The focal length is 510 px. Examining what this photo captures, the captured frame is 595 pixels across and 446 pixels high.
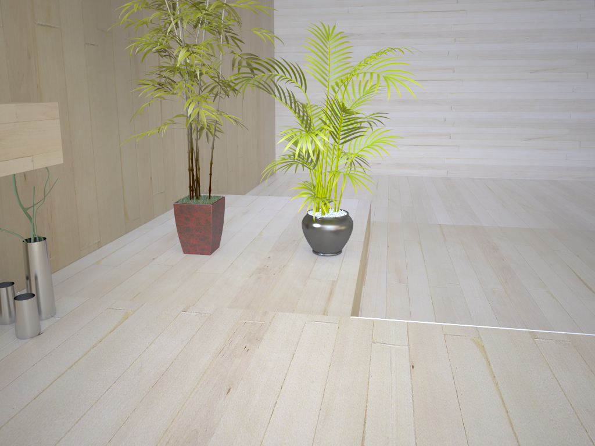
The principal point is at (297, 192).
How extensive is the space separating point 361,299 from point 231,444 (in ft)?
5.15

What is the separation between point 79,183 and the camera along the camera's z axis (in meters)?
2.50

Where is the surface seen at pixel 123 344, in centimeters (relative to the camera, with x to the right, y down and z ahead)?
(-56, 49, 166)

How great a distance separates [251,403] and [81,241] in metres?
1.54

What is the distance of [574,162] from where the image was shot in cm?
618

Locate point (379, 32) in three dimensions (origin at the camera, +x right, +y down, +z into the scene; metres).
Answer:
(1.00, -1.96, 6.29)

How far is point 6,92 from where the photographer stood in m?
2.00

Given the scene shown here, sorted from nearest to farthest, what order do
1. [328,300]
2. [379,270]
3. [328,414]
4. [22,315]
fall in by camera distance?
[328,414], [22,315], [328,300], [379,270]

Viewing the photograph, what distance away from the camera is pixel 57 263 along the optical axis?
2.35 meters

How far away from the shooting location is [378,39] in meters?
6.31

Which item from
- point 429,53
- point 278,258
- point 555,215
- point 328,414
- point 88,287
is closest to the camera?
point 328,414

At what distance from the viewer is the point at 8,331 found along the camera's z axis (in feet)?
5.77

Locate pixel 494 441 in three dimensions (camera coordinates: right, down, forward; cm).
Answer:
(46, 58, 120)

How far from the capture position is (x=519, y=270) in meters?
3.11

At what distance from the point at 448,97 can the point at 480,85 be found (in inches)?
15.6

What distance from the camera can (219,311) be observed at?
1913mm

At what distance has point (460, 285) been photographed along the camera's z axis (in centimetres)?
288

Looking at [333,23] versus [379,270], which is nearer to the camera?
[379,270]

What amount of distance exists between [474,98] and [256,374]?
5.52m

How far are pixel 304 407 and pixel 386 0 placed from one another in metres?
5.75

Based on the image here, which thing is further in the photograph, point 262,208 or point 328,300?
point 262,208

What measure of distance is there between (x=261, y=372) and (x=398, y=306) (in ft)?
4.14

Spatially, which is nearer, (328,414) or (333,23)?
(328,414)
